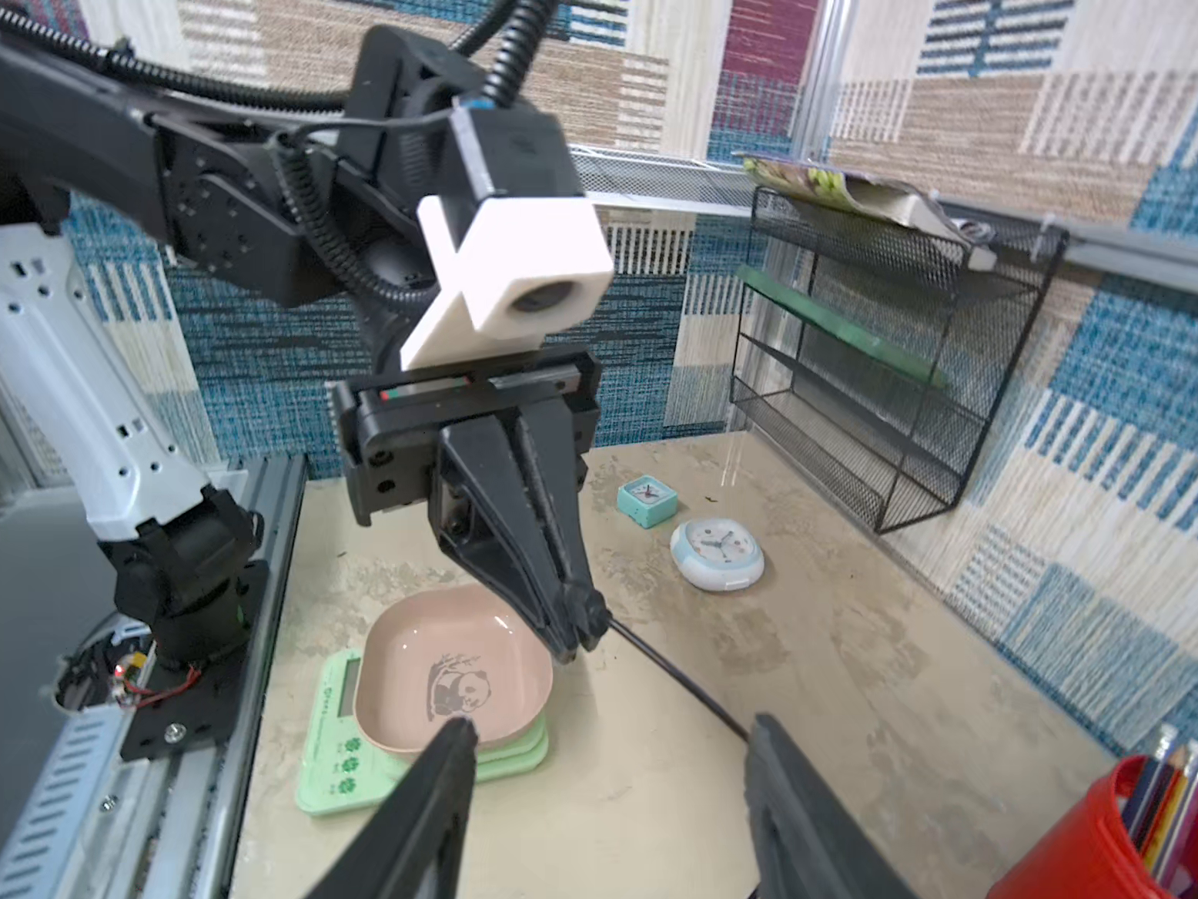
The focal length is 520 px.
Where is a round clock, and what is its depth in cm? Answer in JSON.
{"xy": [714, 550], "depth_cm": 61.3}
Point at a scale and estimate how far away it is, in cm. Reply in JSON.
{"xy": [350, 772], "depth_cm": 38.7}
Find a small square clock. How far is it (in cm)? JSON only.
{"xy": [647, 502], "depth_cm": 68.9}
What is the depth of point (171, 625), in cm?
42.7
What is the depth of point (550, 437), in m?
0.198
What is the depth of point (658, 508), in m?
0.688
